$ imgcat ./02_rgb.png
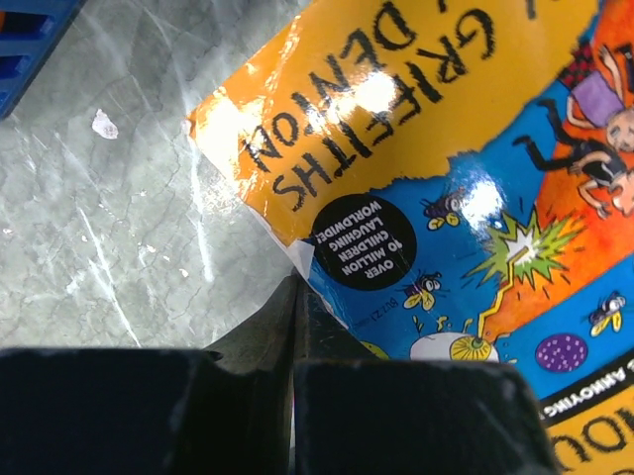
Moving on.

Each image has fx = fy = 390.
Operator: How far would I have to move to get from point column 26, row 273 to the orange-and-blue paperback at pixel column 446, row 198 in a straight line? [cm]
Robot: Roughly 17.0 cm
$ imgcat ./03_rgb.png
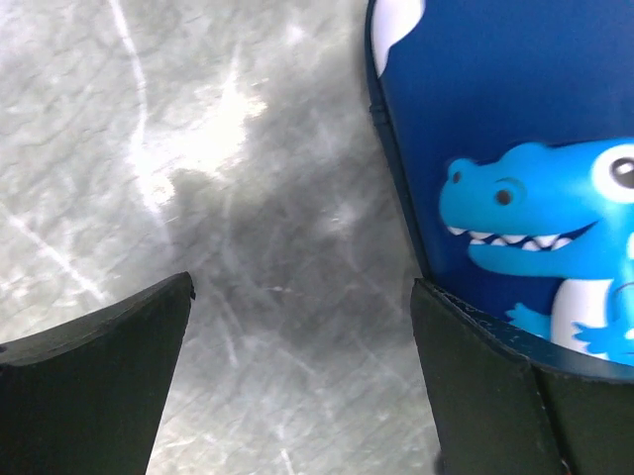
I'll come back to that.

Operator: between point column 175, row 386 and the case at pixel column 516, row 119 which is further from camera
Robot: Point column 175, row 386
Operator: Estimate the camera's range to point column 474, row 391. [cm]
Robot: Roughly 9.0 cm
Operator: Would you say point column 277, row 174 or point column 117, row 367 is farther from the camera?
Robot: Point column 277, row 174
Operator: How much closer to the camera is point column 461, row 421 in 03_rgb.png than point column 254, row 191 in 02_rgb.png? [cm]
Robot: 2.1 cm
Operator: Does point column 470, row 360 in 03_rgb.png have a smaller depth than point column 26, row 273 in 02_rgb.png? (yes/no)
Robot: Yes
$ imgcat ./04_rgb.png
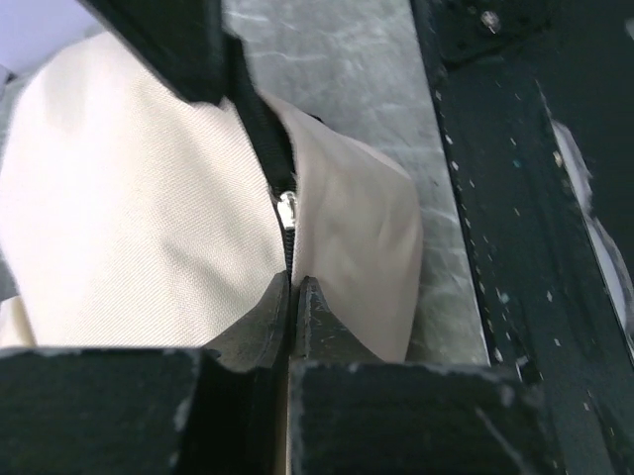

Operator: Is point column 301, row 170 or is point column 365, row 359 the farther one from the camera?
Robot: Point column 301, row 170
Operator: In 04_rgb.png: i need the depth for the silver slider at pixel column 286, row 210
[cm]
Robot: Roughly 14.2 cm
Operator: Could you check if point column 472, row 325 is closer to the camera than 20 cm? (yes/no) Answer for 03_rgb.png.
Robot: Yes
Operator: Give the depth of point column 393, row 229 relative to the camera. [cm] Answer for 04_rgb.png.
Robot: Roughly 18.8 cm
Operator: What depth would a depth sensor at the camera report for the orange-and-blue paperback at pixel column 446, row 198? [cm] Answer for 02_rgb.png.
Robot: Roughly 10.7 cm
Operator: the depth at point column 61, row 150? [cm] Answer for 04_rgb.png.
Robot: Roughly 16.7 cm
